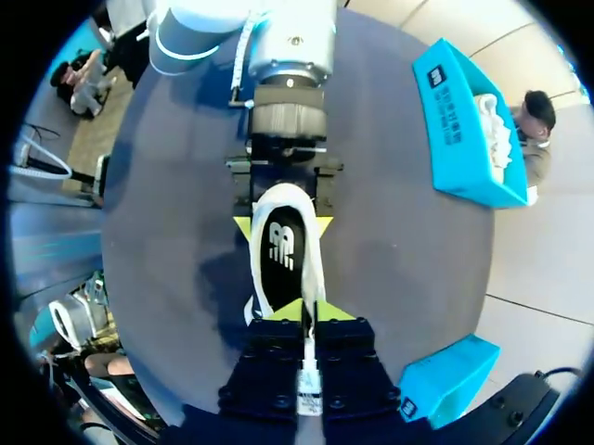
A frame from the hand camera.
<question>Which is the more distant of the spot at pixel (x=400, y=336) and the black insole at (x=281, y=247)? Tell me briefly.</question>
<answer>The spot at pixel (x=400, y=336) is further.</answer>
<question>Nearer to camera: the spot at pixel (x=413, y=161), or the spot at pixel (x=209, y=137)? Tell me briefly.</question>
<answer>The spot at pixel (x=209, y=137) is nearer the lens.</answer>
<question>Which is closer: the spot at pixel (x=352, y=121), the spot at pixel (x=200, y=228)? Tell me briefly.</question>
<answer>The spot at pixel (x=200, y=228) is closest.</answer>
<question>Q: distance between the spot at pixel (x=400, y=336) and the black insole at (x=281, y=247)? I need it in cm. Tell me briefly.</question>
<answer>Best guess: 31.1 cm.</answer>
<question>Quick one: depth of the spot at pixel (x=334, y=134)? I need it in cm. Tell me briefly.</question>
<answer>Depth: 28.9 cm.</answer>
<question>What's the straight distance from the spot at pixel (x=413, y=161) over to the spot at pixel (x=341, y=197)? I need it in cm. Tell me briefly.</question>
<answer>That's roughly 17.4 cm.</answer>
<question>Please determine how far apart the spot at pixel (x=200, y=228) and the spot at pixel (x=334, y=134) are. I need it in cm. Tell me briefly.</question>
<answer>Around 25.2 cm.</answer>
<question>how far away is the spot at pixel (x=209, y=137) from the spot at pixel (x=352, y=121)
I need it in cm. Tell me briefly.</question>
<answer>23.6 cm or so.</answer>
